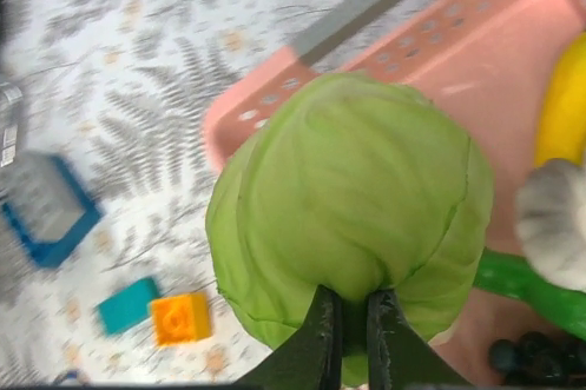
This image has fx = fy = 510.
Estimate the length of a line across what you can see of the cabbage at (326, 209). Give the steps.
Actual span ≈ 8.7 cm
Edges: (206, 216), (492, 201)
Span in the image = √((492 - 206)² + (216 - 201)²) = 286 px
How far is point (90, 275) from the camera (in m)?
0.391
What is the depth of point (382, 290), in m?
0.131
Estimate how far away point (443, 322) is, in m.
0.155
